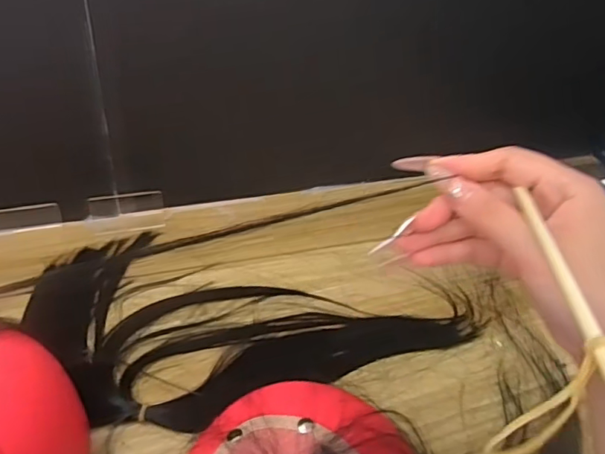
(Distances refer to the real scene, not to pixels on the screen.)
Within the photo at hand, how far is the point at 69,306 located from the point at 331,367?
260 mm

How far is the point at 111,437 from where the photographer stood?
0.418 meters

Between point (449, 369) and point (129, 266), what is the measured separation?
34.2 cm

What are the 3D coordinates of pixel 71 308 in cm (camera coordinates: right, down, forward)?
(-22.3, 7.8, 52.1)

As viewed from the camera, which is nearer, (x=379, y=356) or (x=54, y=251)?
(x=379, y=356)

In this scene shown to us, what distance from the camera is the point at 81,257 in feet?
1.894

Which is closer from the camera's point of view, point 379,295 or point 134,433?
point 134,433

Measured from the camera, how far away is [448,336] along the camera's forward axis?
0.521 m

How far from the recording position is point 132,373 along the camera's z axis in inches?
18.22

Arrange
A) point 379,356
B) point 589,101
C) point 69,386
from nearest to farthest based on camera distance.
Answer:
point 69,386, point 379,356, point 589,101

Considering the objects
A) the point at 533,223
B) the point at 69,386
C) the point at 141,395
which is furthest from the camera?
the point at 141,395

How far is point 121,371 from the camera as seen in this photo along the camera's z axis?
1.522ft

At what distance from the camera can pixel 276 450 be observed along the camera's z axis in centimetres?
28.6

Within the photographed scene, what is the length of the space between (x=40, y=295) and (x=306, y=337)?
0.869 ft

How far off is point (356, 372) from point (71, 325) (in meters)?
0.269

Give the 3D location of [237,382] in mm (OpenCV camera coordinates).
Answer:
(-56, 133, 465)

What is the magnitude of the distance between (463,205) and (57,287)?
1.407 ft

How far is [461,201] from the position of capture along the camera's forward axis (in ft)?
0.902

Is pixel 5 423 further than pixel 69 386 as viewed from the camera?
No

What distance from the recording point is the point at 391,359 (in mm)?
493

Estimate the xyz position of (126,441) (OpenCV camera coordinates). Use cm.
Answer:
(-13.4, 16.4, 41.8)

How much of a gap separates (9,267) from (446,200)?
1.546 feet

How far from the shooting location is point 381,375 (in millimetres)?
478
